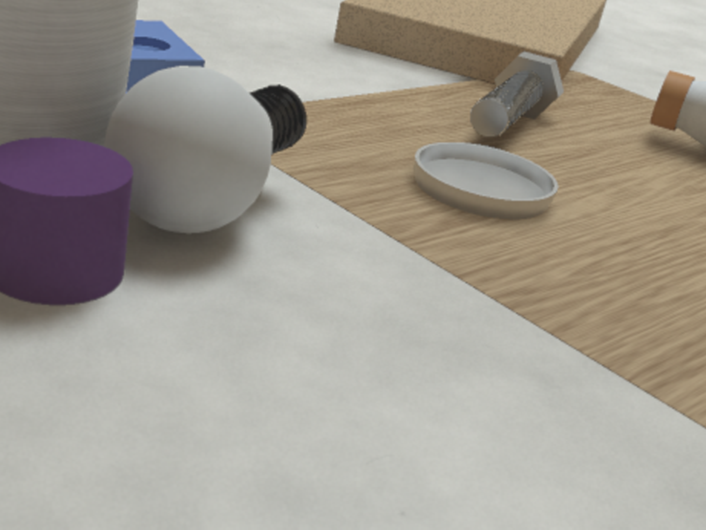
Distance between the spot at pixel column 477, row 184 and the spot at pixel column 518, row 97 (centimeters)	8.2
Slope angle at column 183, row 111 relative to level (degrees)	43
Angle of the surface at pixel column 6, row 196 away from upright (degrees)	0
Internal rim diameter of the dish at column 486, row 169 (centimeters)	5.9
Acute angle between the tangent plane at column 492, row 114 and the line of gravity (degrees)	0
